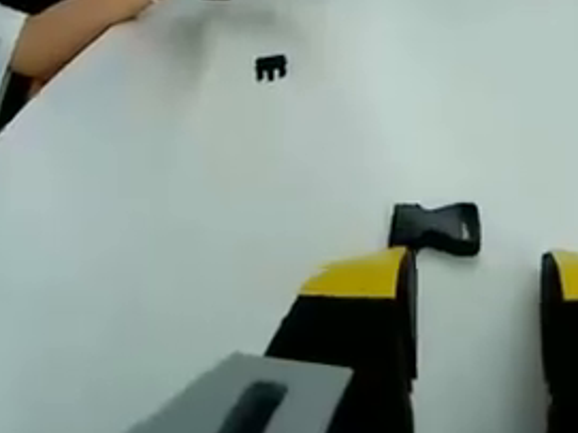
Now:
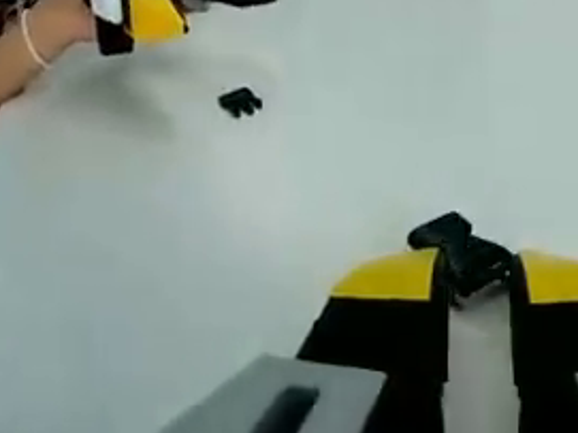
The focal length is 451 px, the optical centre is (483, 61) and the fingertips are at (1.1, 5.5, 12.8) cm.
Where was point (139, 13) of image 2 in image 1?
out of view
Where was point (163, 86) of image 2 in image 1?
[226, 37]
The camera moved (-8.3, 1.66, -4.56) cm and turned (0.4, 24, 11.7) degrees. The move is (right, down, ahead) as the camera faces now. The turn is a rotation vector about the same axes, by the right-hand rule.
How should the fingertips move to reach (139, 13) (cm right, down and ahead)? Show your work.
In image 1: out of view, so can't triangulate
Depth: about 21.5 cm
Right of the camera: about -21.0 cm
Down from the camera: about -2.9 cm
Offset = (right, down, depth) - fingertips = (-21.0, -2.9, 21.5) - (1.1, 5.5, 12.8) = (-22.1, -8.4, 8.7) cm
Between the fingers? no
